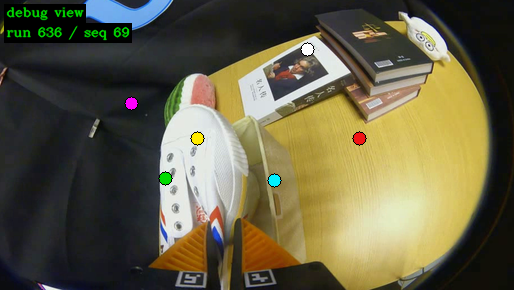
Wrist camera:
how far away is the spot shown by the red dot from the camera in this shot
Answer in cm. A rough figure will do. Roughly 34 centimetres.
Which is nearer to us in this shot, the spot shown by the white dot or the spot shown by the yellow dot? The spot shown by the yellow dot.
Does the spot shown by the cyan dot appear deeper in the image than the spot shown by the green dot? Yes.
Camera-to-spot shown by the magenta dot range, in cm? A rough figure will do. Roughly 73 centimetres.
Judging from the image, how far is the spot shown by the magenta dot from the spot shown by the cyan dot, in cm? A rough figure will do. Roughly 85 centimetres.
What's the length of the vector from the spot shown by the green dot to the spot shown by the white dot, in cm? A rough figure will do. Roughly 45 centimetres.
